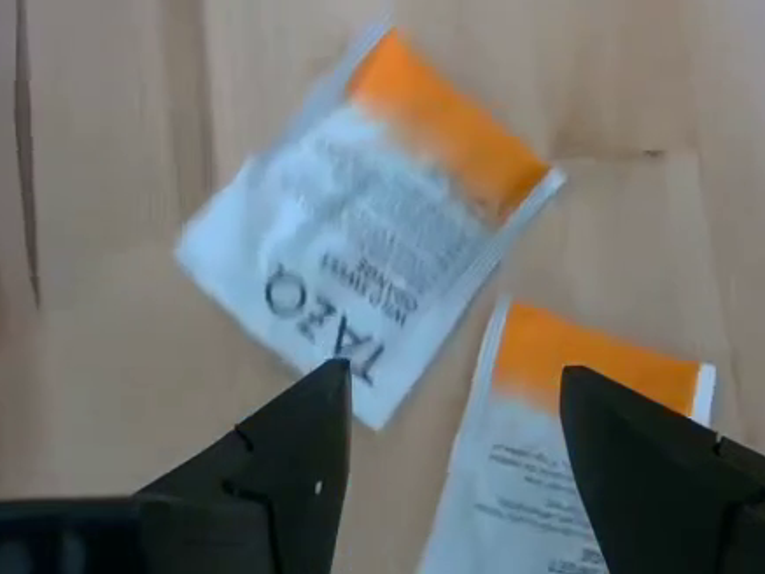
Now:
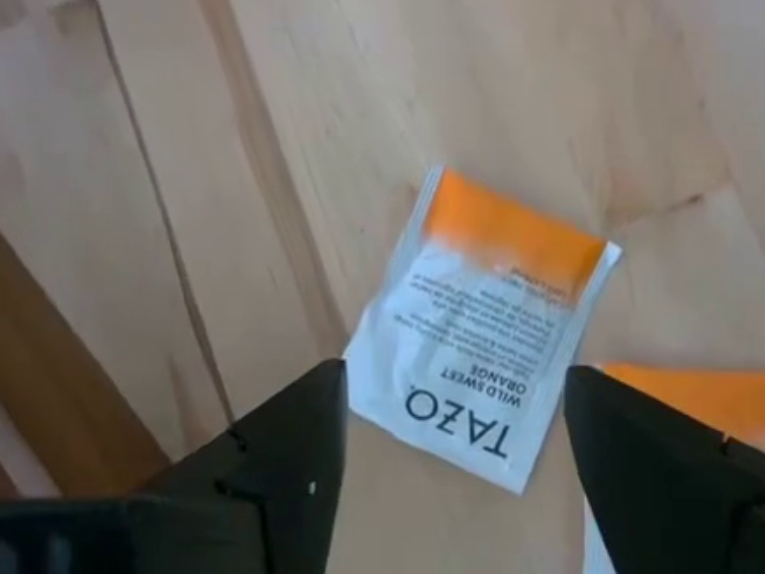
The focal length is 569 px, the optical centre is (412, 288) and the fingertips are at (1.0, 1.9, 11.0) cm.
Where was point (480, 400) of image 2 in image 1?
[359, 305]
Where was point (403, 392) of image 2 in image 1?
[267, 271]
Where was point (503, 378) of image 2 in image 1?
[393, 286]
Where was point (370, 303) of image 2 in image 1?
[256, 154]
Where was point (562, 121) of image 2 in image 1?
[536, 24]
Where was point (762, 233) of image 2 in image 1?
[710, 208]
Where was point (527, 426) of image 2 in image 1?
[407, 351]
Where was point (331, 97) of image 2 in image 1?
out of view
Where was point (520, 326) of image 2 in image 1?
[429, 230]
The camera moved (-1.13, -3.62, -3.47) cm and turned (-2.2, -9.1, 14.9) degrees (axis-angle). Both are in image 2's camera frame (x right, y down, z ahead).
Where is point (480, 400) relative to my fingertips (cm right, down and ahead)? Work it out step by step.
Match in image 1: (359, 305)
Lens distortion: small
With the camera's turn undone = (359, 305) rotated by (2.2, 9.1, -14.9) degrees = (452, 285)
Shift in y = 285 - 400 = -115 px
Pixels from centre = 285 - 288 = -3 px
Depth = (focal length * move down - pixels from centre * move ahead) / shift = (569 * (-3.62) - (-3) * (-3.47)) / (-115) = (-2059.78 - 10.41) / (-115) = -2070.19 / (-115) = 18.0 cm
Right of the camera = (x - centre x) * depth / focal length = (480 - 412) * 18.0 / 569 = 2.2 cm
Down from the camera = (y - centre y) * depth / focal length = (400 - 288) * 18.0 / 569 = 3.5 cm
Offset = (right, down, depth) - fingertips = (2.2, 3.5, 18.0) - (1.0, 1.9, 11.0) = (1.2, 1.6, 7.0) cm
Between the fingers? no
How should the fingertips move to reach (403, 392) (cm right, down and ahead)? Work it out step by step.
Match in image 1: (267, 271)
Lens distortion: small
With the camera's turn undone = (267, 271) rotated by (2.2, 9.1, -14.9) degrees = (357, 275)
Shift in y = 275 - 392 = -117 px
Pixels from centre = 275 - 288 = -13 px
Depth = (focal length * move down - pixels from centre * move ahead) / shift = (569 * (-3.62) - (-13) * (-3.47)) / (-117) = (-2059.78 - 45.11) / (-117) = -2104.89 / (-117) = 18.0 cm
Right of the camera = (x - centre x) * depth / focal length = (403 - 412) * 18.0 / 569 = -0.3 cm
Down from the camera = (y - centre y) * depth / focal length = (392 - 288) * 18.0 / 569 = 3.3 cm
Offset = (right, down, depth) - fingertips = (-0.3, 3.3, 18.0) - (1.0, 1.9, 11.0) = (-1.3, 1.4, 7.0) cm
Between the fingers? no
